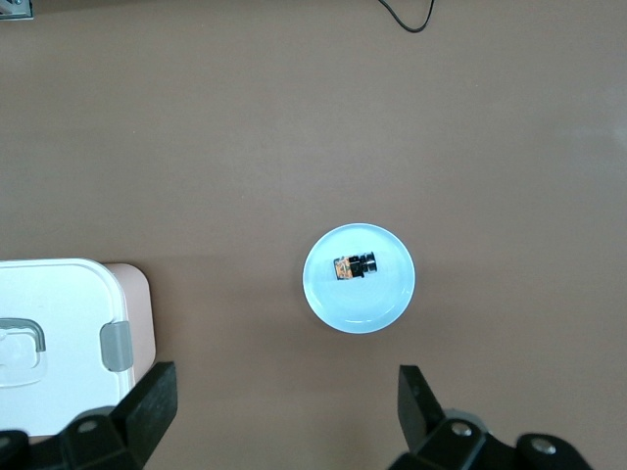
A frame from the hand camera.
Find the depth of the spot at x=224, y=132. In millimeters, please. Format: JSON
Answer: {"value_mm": 626}
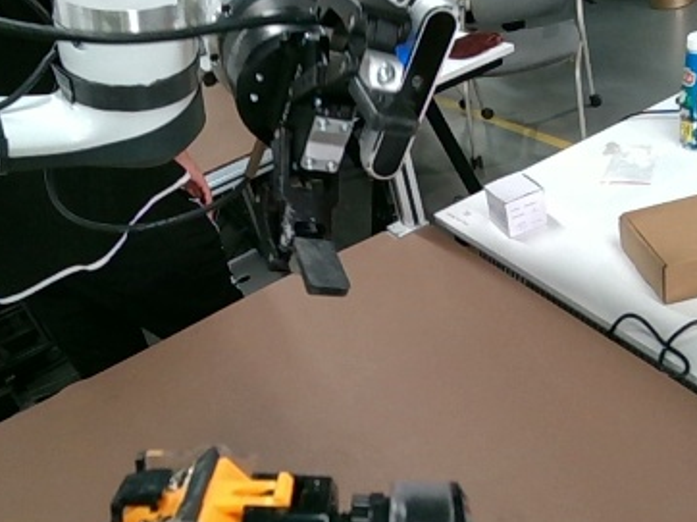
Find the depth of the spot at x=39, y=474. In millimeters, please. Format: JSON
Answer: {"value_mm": 1085}
